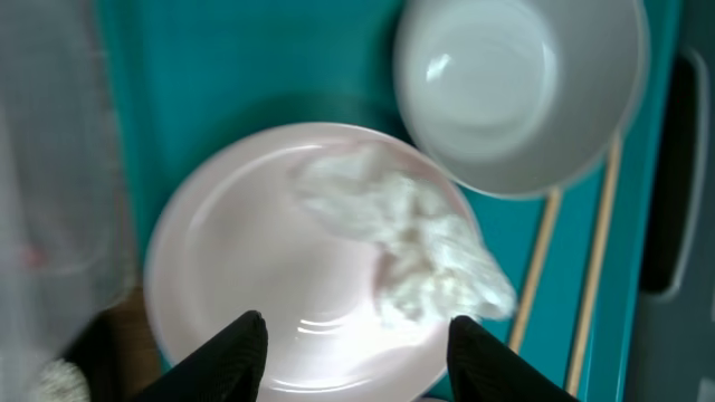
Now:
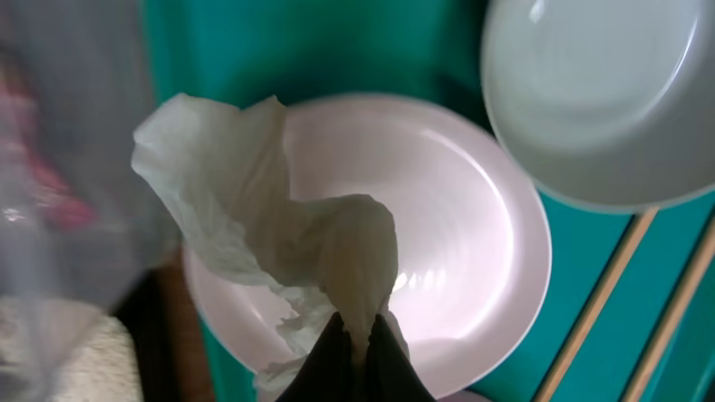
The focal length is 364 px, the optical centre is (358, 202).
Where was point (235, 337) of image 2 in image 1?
hidden
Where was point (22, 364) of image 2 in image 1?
out of view
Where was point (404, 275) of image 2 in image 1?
[368, 293]
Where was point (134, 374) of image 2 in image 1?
out of view
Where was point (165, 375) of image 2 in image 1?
out of view
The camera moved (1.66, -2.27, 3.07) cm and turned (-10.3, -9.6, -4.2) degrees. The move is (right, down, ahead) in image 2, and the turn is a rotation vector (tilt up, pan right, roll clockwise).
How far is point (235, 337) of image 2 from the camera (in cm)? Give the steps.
In image 1: hidden, so can't triangulate
Estimated depth ≈ 20.4 cm
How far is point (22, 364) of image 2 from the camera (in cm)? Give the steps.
In image 1: out of view, so can't triangulate
Estimated depth ≈ 24.0 cm
